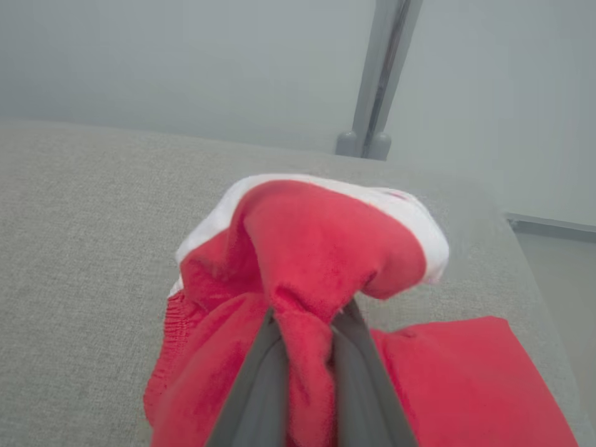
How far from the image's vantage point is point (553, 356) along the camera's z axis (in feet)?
0.716

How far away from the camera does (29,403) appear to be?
178 millimetres

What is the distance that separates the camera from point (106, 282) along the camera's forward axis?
23.1 cm

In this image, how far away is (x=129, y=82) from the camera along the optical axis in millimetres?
598

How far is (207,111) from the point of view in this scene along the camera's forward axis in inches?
24.73

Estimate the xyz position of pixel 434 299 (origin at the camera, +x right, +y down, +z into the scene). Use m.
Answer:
(0.110, 0.061, 0.243)

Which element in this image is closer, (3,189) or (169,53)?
(3,189)

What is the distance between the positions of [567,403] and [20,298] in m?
0.384

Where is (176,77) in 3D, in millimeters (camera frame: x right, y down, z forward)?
(-229, -275, 579)

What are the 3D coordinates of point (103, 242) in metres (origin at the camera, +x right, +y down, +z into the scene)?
(-0.159, 0.015, 0.254)

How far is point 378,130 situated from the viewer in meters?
0.619

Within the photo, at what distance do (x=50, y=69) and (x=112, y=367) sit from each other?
2.189ft

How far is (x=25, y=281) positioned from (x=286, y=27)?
1.584 ft

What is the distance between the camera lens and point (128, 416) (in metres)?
0.179

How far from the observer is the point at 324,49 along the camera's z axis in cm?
51.2

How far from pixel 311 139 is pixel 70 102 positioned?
1.686 feet

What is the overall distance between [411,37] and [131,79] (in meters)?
0.517

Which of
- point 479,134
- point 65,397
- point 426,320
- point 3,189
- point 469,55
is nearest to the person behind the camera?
point 65,397

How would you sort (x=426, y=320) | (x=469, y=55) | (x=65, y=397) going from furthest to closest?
(x=469, y=55) > (x=426, y=320) > (x=65, y=397)

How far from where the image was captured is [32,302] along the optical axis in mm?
216

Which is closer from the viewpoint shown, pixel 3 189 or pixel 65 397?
pixel 65 397

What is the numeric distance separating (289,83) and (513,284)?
481mm
